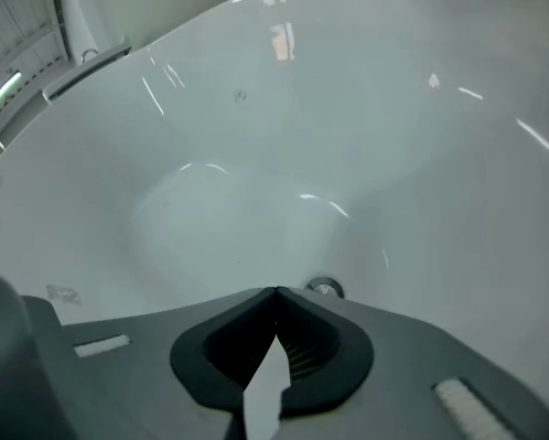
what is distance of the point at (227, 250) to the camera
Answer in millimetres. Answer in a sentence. The point at (227, 250) sits about 399 mm away.
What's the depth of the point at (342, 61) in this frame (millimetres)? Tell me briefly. About 175 mm from the camera.
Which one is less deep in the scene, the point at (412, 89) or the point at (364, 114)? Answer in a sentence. The point at (412, 89) is nearer the lens.
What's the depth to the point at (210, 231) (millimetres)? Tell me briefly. Looks like 433 mm.
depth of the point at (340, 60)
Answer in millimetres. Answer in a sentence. The camera is 175 mm from the point at (340, 60).
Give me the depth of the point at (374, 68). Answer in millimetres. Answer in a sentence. The point at (374, 68) sits about 156 mm away.
